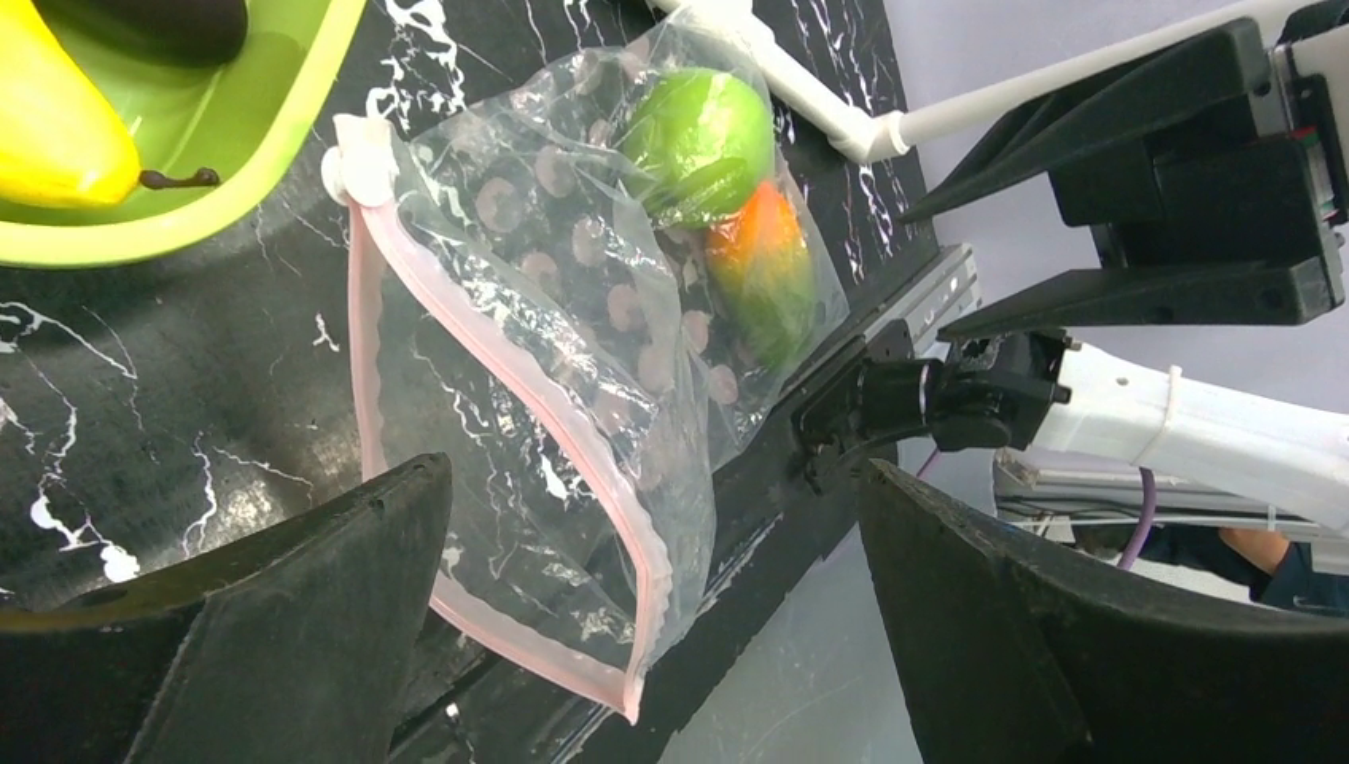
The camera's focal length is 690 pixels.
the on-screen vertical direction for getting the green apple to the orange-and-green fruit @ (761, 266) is down
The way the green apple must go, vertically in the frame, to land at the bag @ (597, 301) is down.
